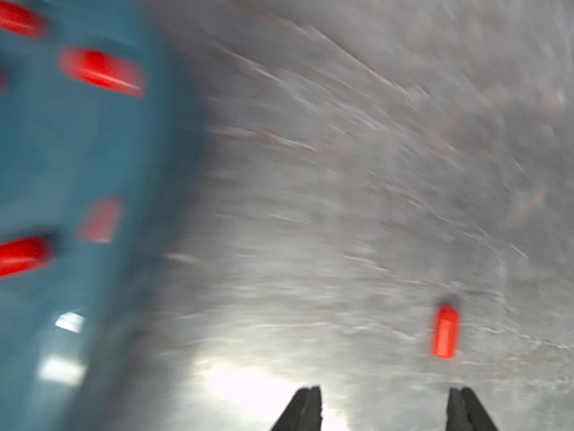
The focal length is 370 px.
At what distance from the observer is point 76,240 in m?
0.17

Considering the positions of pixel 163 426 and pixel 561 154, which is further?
pixel 163 426

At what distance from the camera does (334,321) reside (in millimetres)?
159

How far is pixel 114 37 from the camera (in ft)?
0.54

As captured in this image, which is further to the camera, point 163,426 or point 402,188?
point 163,426

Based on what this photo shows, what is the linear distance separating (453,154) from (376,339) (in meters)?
0.08

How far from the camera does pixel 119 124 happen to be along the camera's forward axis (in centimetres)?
16.5

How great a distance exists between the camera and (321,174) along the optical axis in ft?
0.51

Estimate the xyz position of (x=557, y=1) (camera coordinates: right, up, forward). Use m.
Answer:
(0.115, 0.086, 0.132)

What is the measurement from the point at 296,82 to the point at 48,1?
0.320ft

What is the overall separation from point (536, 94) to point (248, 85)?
0.402ft

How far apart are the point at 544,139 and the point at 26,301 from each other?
223 mm

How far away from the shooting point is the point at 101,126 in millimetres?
167

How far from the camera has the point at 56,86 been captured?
0.17 m

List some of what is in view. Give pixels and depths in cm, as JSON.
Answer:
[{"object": "box", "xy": [25, 338], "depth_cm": 18.0}]

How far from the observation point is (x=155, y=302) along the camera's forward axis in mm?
171

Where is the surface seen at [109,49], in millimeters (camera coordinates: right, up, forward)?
(-66, 61, 164)
